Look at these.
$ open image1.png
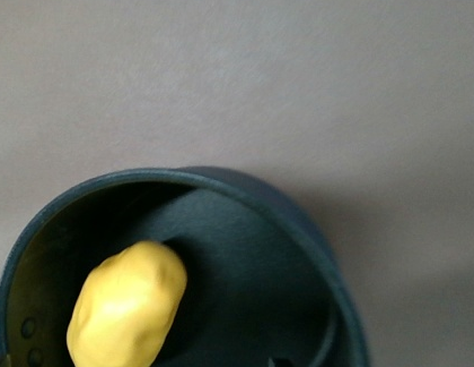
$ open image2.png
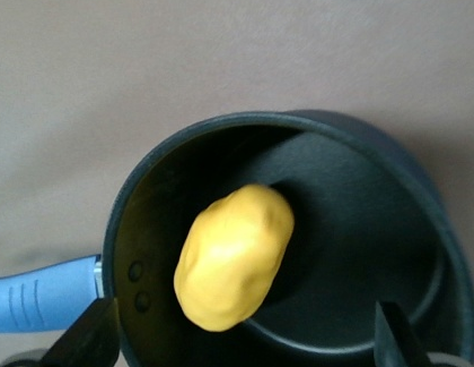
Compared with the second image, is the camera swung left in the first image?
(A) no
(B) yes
(A) no
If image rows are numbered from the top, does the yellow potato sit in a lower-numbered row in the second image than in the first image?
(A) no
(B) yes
(B) yes
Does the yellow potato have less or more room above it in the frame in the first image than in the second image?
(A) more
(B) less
(A) more
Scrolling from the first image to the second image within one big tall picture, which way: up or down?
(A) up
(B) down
(B) down
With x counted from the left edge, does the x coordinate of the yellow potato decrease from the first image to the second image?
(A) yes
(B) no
(B) no
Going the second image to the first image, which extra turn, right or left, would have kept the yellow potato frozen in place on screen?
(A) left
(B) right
(A) left
